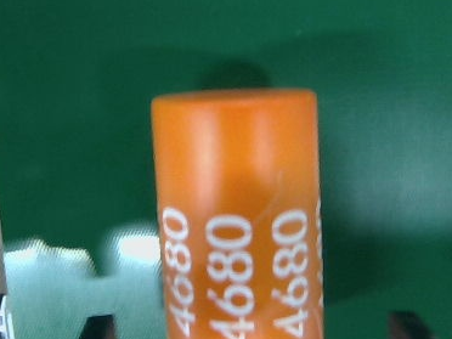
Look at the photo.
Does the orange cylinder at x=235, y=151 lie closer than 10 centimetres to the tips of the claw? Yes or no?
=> Yes.
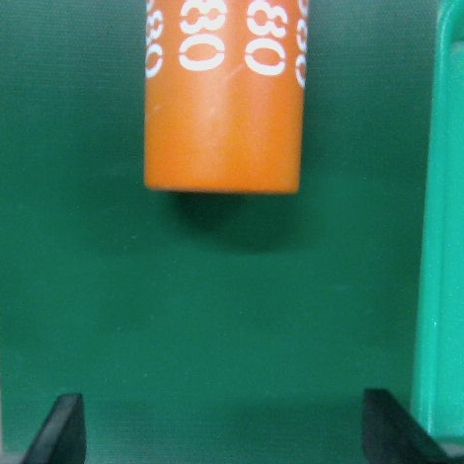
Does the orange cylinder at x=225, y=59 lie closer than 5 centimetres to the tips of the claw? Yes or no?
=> No.
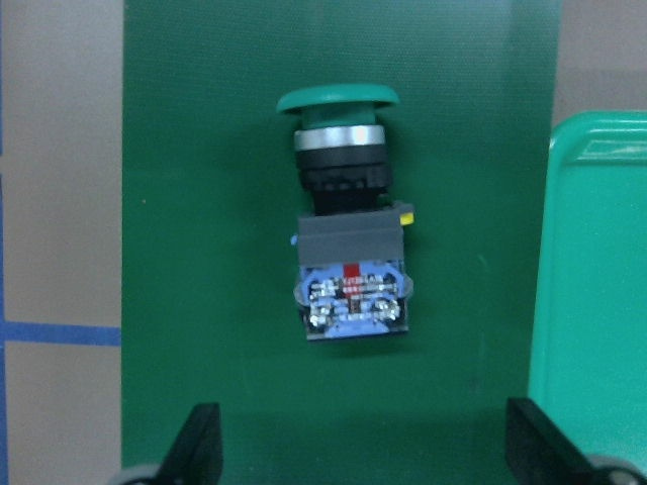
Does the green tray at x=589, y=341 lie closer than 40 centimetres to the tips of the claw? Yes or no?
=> Yes.
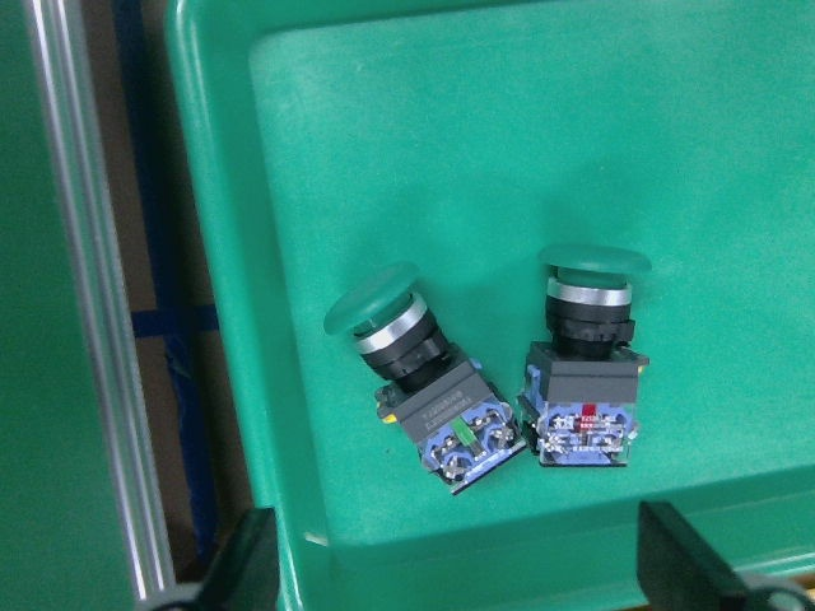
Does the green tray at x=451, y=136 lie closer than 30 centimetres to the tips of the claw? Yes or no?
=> Yes.
